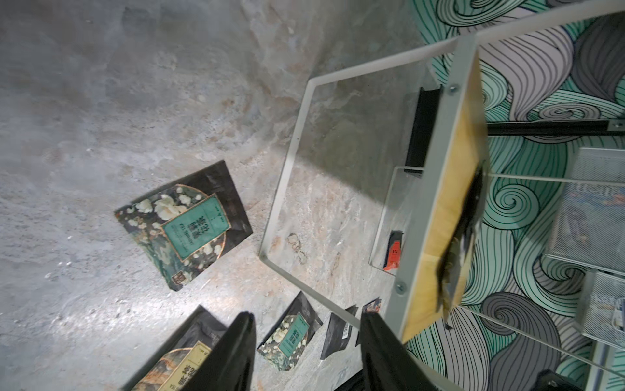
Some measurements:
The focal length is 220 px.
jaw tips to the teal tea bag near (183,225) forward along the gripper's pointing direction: 9.4 cm
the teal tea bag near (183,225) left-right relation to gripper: Left
